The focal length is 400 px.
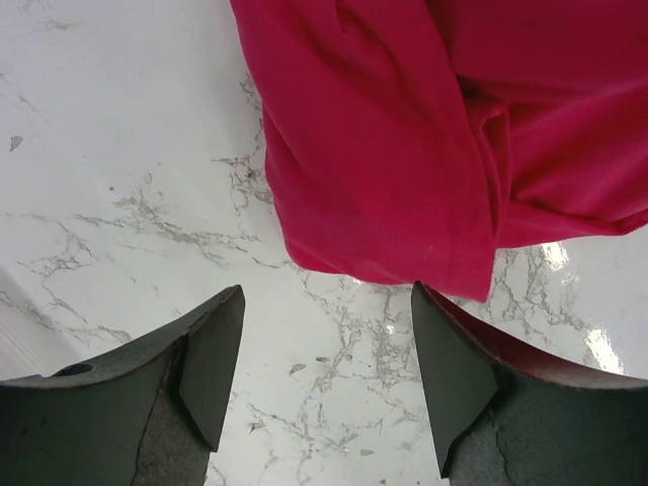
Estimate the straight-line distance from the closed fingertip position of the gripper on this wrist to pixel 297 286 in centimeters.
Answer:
11.2

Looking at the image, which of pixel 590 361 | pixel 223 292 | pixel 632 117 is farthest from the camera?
pixel 590 361

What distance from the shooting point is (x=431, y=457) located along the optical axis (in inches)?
11.87

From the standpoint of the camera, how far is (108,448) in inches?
2.44

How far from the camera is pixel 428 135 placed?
0.176 metres

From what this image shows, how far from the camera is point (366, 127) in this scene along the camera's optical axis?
0.175m

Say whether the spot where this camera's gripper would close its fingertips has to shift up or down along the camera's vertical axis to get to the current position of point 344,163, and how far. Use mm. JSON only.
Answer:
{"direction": "up", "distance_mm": 55}

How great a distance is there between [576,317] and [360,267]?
155 mm

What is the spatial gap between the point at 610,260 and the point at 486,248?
0.343 feet

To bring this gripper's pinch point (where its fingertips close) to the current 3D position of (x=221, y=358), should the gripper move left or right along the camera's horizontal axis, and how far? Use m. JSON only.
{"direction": "left", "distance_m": 0.031}

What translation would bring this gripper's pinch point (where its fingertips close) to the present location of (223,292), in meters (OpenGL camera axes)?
(-0.035, 0.002, 0.014)

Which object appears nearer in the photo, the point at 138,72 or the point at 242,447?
the point at 138,72

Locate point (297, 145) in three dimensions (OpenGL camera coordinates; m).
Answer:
(-0.015, 0.046, -0.184)

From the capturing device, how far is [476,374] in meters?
0.085

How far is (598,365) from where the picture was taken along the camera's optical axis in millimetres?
265

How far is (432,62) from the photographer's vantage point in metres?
0.168

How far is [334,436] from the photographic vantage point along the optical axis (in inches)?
11.83

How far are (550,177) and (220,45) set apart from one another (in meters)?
0.185

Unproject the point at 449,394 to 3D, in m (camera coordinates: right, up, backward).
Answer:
(0.032, -0.040, -0.105)

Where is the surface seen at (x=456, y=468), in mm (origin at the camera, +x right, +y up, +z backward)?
(32, -56, -99)

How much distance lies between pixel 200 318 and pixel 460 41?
0.154m

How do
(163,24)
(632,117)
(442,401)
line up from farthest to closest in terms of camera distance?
(163,24), (632,117), (442,401)

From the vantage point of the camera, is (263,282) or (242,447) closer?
(263,282)

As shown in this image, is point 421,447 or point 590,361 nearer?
point 590,361

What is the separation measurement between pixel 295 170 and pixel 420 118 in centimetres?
6.3

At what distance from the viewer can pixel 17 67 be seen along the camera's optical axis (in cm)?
22.3

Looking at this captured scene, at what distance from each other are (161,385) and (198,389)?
23 millimetres
